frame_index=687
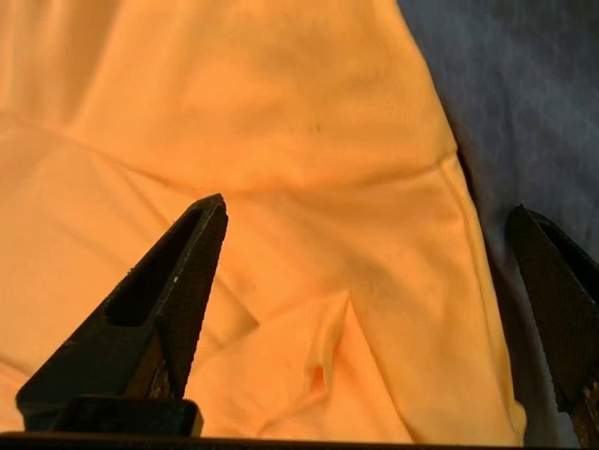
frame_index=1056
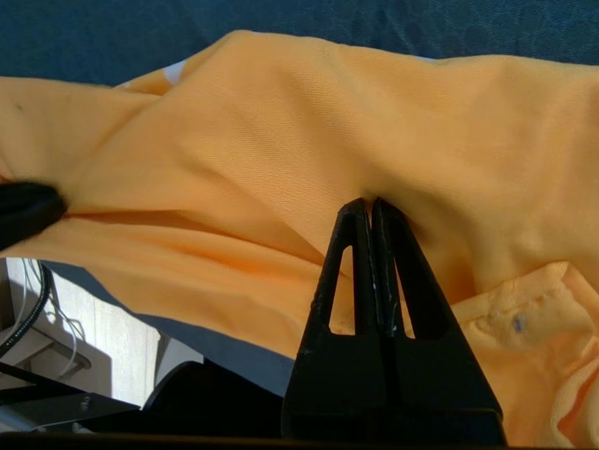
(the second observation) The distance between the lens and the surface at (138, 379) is 1.33 m.
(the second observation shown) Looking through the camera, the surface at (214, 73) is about 0.14 m away.
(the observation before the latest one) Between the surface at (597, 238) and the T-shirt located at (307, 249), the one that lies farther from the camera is the T-shirt located at (307, 249).
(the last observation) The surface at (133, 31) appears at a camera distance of 0.16 m.
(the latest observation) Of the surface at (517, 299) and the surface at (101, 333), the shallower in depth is the surface at (517, 299).
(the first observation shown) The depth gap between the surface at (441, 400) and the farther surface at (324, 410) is 0.02 m.
